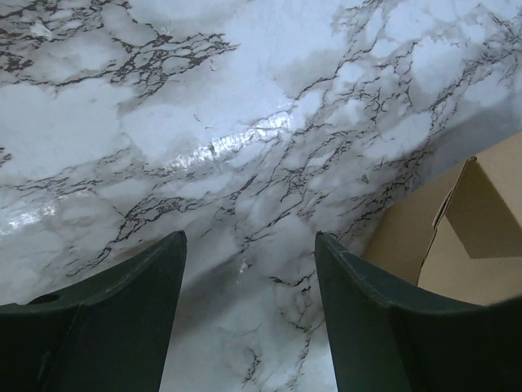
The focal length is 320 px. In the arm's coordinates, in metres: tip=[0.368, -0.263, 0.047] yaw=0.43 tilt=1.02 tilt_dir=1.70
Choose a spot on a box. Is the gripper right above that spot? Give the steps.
Box: at (475, 226)
Going straight down, the gripper lands at: (228, 238)
Error right in the image ≈ 0.105 m
Error up in the image ≈ 0.006 m
Image right, in the arm's axes = (cos(yaw), sin(yaw)) = (cos(0.43), sin(0.43)) = (0.909, 0.417)
Image up, in the arm's axes = (-sin(yaw), cos(yaw)) = (-0.417, 0.909)
Move = error right × image right + error up × image up = 0.105 × (0.909, 0.417) + 0.006 × (-0.417, 0.909) = (0.093, 0.049) m
Goal = tip + move = (0.368, -0.263) + (0.093, 0.049) = (0.461, -0.214) m
Length of the move = √(0.093² + 0.049²) = 0.105 m
Lined up (within 0.02 m)? 0.105 ≥ 0.02, so no
